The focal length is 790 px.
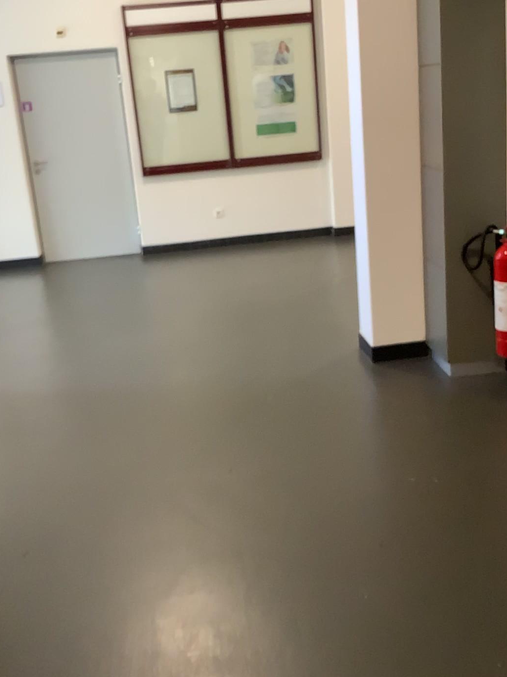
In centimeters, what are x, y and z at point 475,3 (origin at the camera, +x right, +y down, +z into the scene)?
(105, -157, 360)

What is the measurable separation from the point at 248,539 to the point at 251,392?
1.39 metres

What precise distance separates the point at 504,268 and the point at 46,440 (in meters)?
2.38

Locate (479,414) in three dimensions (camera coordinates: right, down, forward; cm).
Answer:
(105, 35, 369)

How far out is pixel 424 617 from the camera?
2.39 metres

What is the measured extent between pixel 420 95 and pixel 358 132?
37 cm

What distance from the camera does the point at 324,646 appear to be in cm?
231

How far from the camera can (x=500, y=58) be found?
3674 mm

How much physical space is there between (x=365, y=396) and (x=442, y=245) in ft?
2.96

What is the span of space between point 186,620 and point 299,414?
1.54m

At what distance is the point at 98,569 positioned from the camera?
2.76 meters

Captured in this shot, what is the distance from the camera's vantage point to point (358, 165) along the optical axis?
13.7 ft

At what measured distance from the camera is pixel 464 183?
3.95 metres

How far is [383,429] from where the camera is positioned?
11.9 feet

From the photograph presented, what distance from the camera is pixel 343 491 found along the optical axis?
3115 millimetres

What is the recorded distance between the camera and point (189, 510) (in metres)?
3.08

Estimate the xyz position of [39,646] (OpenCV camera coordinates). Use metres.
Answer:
(-0.64, 0.91, 2.42)
